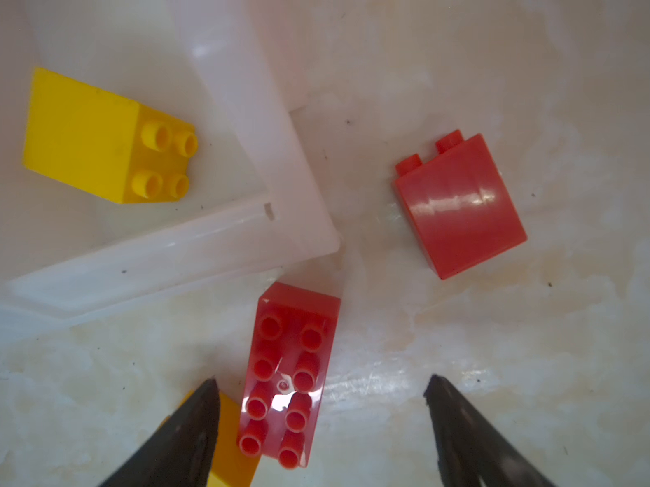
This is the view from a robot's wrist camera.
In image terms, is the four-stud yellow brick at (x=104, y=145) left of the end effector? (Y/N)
Y
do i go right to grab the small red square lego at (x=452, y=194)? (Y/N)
Y
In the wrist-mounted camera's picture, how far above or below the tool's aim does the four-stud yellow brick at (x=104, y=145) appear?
up: 0.072 metres
